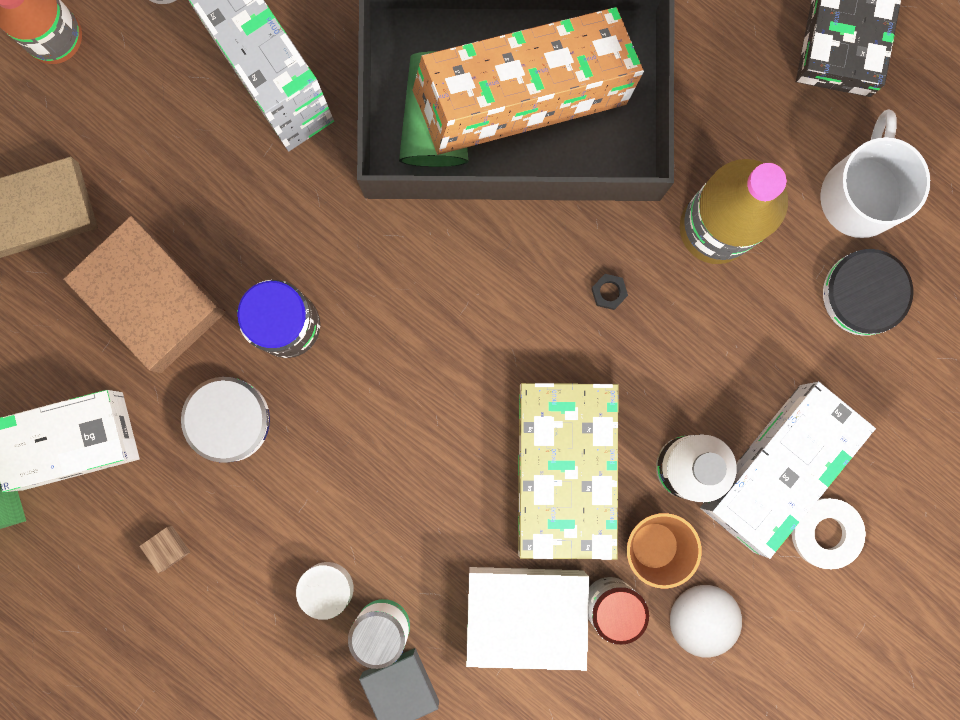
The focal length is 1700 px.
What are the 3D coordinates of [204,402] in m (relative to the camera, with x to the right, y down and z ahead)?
(-0.272, 0.042, 1.686)

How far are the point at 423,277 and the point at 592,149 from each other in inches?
8.49

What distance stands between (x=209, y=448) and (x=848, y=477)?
641 millimetres

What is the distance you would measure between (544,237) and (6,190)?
1.769ft

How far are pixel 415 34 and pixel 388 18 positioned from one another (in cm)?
3.2

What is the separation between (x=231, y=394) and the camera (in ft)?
5.533

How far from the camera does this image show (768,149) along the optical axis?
5.700ft

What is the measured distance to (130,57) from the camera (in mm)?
1739

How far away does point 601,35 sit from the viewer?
165.3cm

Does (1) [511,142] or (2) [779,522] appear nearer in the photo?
(2) [779,522]

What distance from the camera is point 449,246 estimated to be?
1730 mm

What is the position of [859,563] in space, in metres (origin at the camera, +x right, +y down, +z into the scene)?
(0.382, 0.205, 1.716)

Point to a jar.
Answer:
(278, 319)

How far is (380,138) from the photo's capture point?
5.685 feet

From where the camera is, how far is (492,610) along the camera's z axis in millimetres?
1628

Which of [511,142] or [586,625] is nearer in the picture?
[586,625]

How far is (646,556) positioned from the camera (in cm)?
171.1

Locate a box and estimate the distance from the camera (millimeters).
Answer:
(789,468), 1625 millimeters
